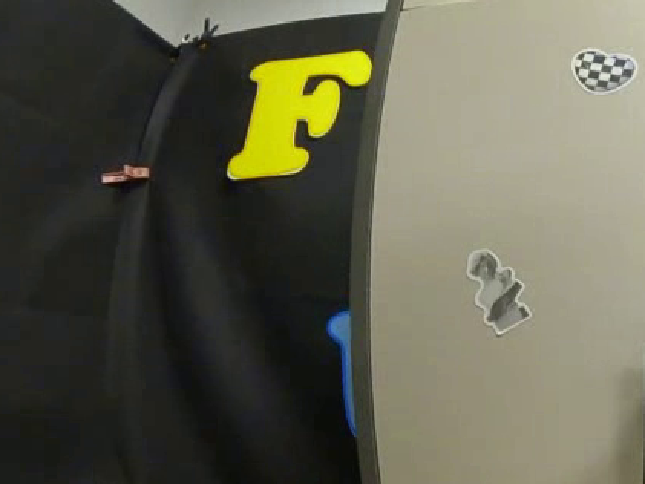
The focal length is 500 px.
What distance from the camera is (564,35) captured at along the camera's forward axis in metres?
0.346

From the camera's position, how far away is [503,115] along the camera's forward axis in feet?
1.152

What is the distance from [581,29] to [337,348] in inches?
28.66

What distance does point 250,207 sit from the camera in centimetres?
101.2

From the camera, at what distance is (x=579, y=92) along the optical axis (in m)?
0.327

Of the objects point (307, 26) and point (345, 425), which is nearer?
point (345, 425)

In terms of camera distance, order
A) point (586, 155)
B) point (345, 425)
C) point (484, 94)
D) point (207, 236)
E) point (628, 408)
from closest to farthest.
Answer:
point (628, 408) < point (586, 155) < point (484, 94) < point (345, 425) < point (207, 236)

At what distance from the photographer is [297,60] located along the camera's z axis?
3.556 feet

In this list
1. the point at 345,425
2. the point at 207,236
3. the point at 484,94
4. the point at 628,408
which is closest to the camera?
the point at 628,408

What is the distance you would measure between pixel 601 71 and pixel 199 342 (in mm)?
885

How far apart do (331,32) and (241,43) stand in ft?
0.785

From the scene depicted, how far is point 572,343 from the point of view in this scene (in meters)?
0.289

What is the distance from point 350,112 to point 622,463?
0.899 metres

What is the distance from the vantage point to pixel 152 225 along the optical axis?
1.039m

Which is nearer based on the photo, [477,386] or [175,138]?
[477,386]

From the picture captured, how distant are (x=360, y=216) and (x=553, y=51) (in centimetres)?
21.9

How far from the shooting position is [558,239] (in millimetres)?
309

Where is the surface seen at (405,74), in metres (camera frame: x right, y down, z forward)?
(0.058, -0.164, 0.402)

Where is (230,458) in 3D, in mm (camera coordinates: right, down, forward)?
(-232, 471, 922)

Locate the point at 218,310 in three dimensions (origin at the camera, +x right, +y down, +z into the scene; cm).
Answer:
(-21.9, 14.2, 98.0)

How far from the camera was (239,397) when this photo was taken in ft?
3.074

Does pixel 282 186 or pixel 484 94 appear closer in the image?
pixel 484 94

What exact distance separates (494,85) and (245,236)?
710 mm
